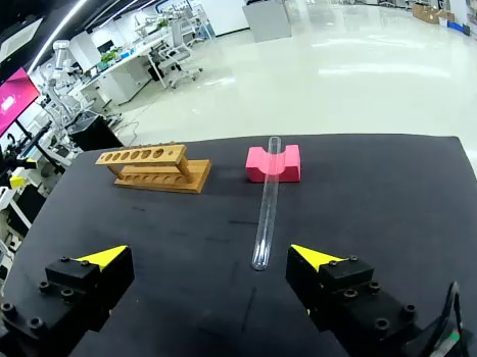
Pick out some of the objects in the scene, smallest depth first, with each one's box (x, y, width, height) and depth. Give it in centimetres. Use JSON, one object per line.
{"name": "pink holder block", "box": [246, 145, 54, 38], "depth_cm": 29.6}
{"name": "wooden test tube rack", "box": [96, 144, 115, 50], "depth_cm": 36.9}
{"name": "white desk", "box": [68, 35, 98, 61], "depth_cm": 291.7}
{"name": "white office chair", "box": [158, 19, 45, 70], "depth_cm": 301.7}

